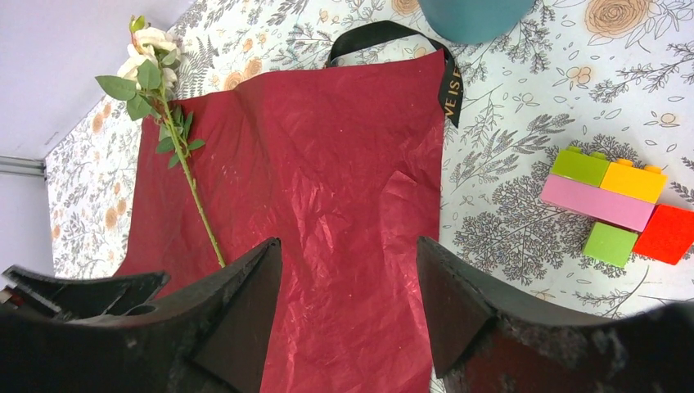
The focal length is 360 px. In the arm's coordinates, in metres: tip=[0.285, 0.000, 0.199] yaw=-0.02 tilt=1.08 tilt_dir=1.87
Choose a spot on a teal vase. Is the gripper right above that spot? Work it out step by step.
Teal vase: at (468, 20)
Going straight down, the gripper lands at: (463, 242)
Error right in the picture ≈ 0.022 m
Error up in the picture ≈ 0.178 m
Picture right, in the arm's axes = (cos(yaw), sin(yaw)) = (cos(-0.02), sin(-0.02)) = (1.000, -0.020)
Picture up, in the arm's axes = (-sin(yaw), cos(yaw)) = (0.020, 1.000)
Move = error right × picture right + error up × picture up = 0.022 × (1.000, -0.020) + 0.178 × (0.020, 1.000) = (0.026, 0.178) m
Target = tip + move = (0.285, 0.000) + (0.026, 0.178) = (0.311, 0.178) m
Distance to move = √(0.026² + 0.178²) = 0.180 m
Lined up (within 0.02 m)? 0.180 ≥ 0.02, so no
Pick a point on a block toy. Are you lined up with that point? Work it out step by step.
Block toy: at (610, 241)
Going straight down, the gripper lands at: (463, 242)
Error right in the picture ≈ 0.105 m
Error up in the picture ≈ 0.000 m
Picture right, in the arm's axes = (cos(yaw), sin(yaw)) = (cos(-0.02), sin(-0.02)) = (1.000, -0.020)
Picture up, in the arm's axes = (-sin(yaw), cos(yaw)) = (0.020, 1.000)
Move = error right × picture right + error up × picture up = 0.105 × (1.000, -0.020) + 0.000 × (0.020, 1.000) = (0.105, -0.002) m
Target = tip + move = (0.285, 0.000) + (0.105, -0.002) = (0.390, -0.002) m
Distance to move = √(0.105² + (-0.002)²) = 0.105 m
Lined up (within 0.02 m)? 0.105 ≥ 0.02, so no
